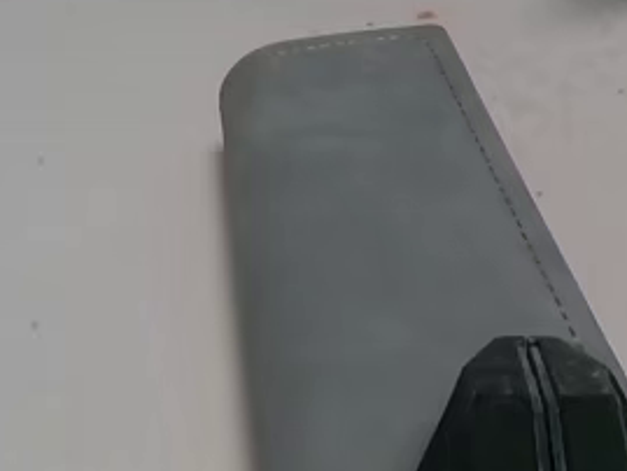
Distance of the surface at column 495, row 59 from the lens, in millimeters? 257 mm
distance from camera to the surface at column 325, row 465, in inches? 4.6 in
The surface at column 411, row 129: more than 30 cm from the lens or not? no
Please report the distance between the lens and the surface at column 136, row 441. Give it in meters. 0.164 m
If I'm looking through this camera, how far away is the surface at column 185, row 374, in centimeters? 17.5 cm
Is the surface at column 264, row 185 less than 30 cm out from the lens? yes
